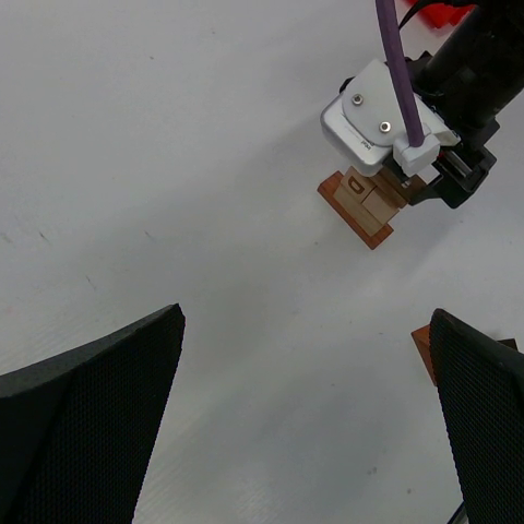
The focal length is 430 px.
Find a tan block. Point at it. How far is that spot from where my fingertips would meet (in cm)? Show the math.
Where the fingertips would meet: pixel (303, 315), depth: about 14.9 cm
Tan block: pixel (359, 213), depth: about 43.3 cm
Ahead = object depth - fingertip depth = 43.3 - 14.9 = 28.4 cm
Right of the fingertips: about 4.6 cm
Down from the fingertips: about -7.0 cm
Distance = sqrt(ahead^2 + right^2 + down^2) = sqrt(28.4^2 + 4.6^2 + (-7.0)^2) = 29.6 cm
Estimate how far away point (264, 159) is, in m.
0.457
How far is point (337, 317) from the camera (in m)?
0.424
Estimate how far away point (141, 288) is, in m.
0.381
